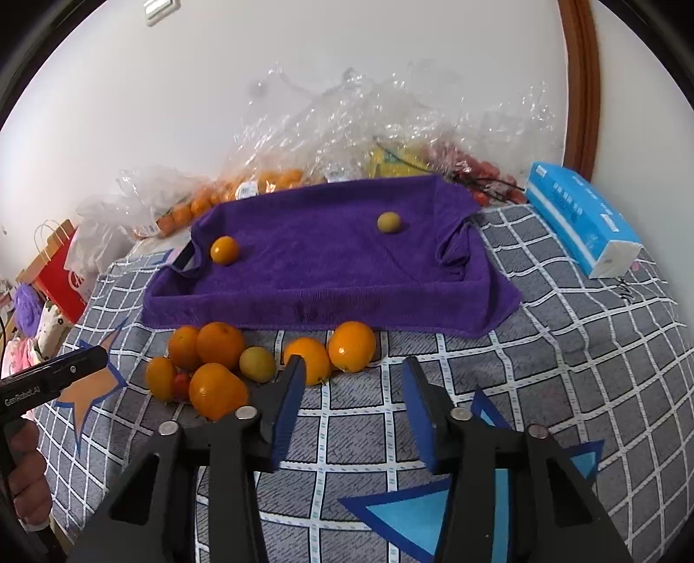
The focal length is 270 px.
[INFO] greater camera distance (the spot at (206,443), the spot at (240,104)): spot at (240,104)
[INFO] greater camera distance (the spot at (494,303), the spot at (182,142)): spot at (182,142)
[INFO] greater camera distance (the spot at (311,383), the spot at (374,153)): spot at (374,153)
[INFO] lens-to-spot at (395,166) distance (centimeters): 34.5
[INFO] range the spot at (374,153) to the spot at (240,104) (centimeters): 28.2
